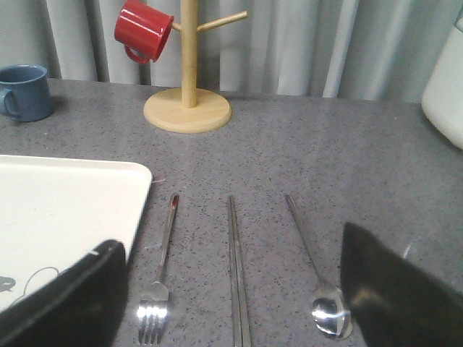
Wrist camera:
Sideways adjustment for the fork at pixel [152, 312]?
[1] 7 centimeters left
[2] 7 centimeters right

[1]

Would moving the gripper 29 centimeters in its pointing direction leave it still before the fork at pixel [152, 312]?
[1] Yes
[2] No

[2]

tcp to the spoon at pixel [330, 311] along the approach axis, how far
[1] 16 centimeters
[2] 4 centimeters
[3] 8 centimeters

[1]

How big is the sideways gap from the hand to the spoon at pixel [330, 311], and which way?
[1] 9 centimeters right
[2] 9 centimeters left

[1]

How much higher or lower than the tool line is the spoon at pixel [330, 311], as seen by the wrist camera?
[1] 17 centimeters down
[2] 17 centimeters up

[1]

